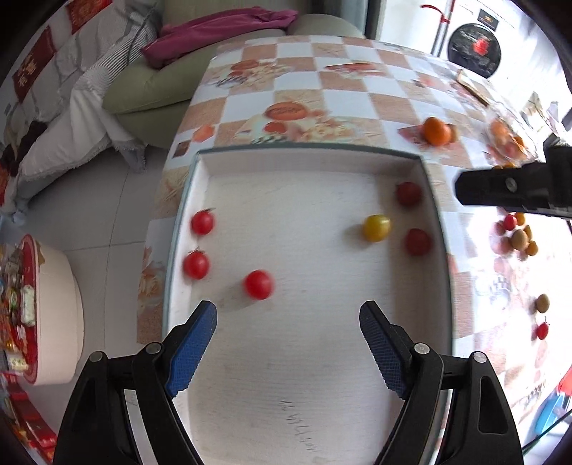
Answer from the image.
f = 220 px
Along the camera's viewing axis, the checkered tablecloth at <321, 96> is 244 millimeters out.
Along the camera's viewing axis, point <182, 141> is 234 millimeters out.
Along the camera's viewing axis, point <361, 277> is 168 millimeters out.
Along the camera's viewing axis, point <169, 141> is 778 millimeters out.
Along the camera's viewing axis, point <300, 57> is 289 millimeters out.
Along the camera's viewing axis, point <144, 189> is 915 millimeters out.
